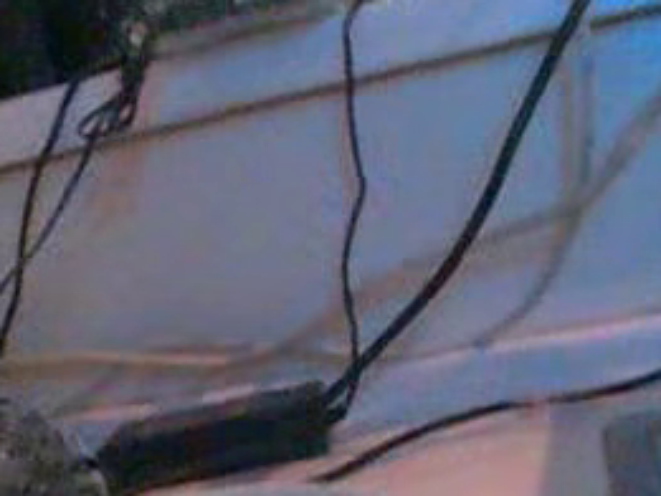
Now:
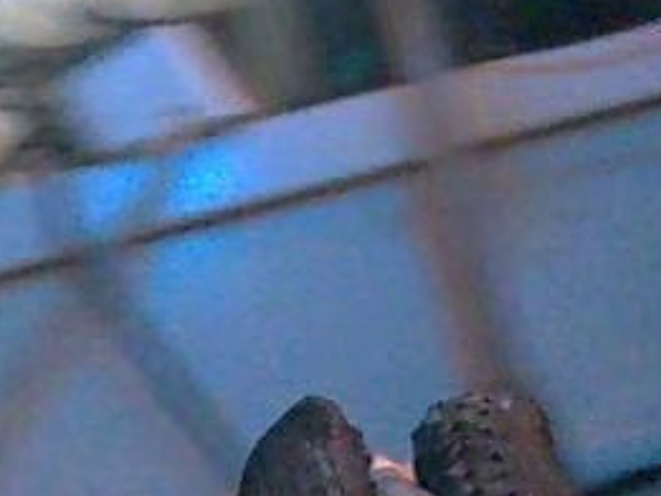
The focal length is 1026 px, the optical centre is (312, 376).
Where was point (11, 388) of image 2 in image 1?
[636, 117]
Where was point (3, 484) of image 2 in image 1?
[612, 204]
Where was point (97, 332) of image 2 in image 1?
out of view
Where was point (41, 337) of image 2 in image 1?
out of view
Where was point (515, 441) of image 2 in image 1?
on the gripper
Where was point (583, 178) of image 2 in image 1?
out of view
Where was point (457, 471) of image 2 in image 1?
on the gripper
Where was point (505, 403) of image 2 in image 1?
on the gripper
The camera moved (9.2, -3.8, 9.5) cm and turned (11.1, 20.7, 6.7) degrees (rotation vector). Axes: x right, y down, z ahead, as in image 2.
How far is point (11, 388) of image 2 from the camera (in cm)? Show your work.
In image 1: (636, 117)
Lens distortion: small
With the camera's turn undone = (636, 117) rotated by (-11.1, -20.7, -6.7) degrees = (232, 316)
Parallax in x = 232 - 11 = 221 px
Pixels from centre = 232 - 312 = -80 px
Depth = (focal length * move right - pixels from centre * move ahead) / parallax = (1026 * 9.2 - (-80) * 9.5) / 221 = (9439.2 - (-760)) / 221 = 10199.2 / 221 = 46.2 cm
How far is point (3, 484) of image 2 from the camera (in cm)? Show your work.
In image 1: (612, 204)
Lens distortion: small
With the camera's turn undone = (612, 204) rotated by (-11.1, -20.7, -6.7) degrees = (222, 398)
Parallax in x = 222 - 3 = 219 px
Pixels from centre = 222 - 312 = -90 px
Depth = (focal length * move right - pixels from centre * move ahead) / parallax = (1026 * 9.2 - (-90) * 9.5) / 219 = (9439.2 - (-855)) / 219 = 10294.2 / 219 = 47.0 cm
